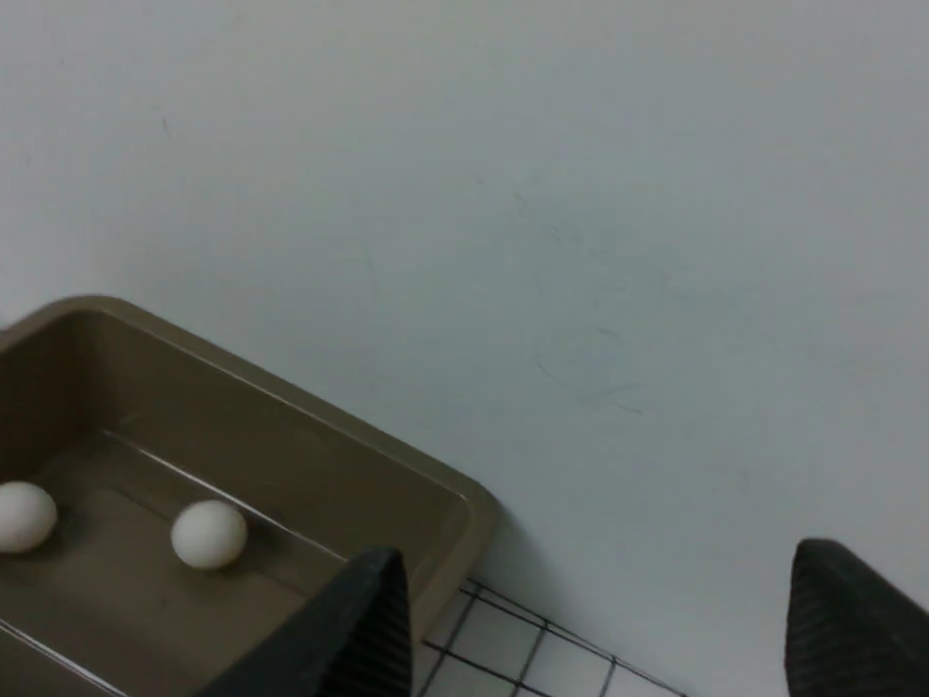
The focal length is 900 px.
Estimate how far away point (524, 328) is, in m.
0.434
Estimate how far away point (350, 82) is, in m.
0.391
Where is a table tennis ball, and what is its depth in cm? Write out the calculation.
Location: (208, 531)
Opposite edges: (209, 500), (209, 568)
Apparent size = 568 - 500 = 68 px
Real size ≈ 4.0 cm
Depth = focal length × real size / apparent size = 900 × 4.0 / 68 = 52.9 cm
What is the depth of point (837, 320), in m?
0.360
